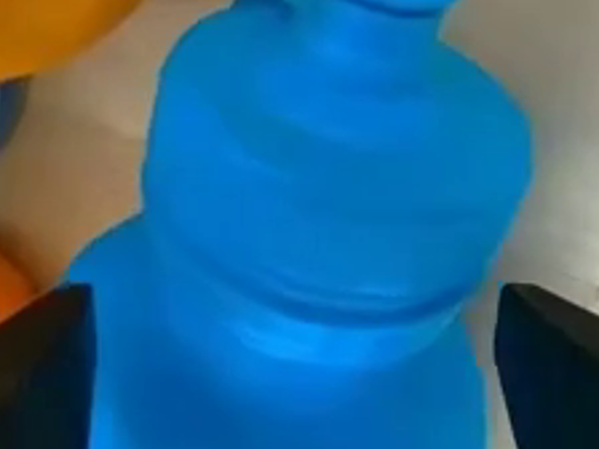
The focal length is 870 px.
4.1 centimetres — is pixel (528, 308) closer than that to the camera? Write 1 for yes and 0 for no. 0
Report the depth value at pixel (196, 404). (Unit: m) 0.106
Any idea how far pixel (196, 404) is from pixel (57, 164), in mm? 98
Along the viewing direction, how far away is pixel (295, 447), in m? 0.107
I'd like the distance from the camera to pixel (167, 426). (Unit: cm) 10.7
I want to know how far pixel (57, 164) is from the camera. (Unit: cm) 18.8
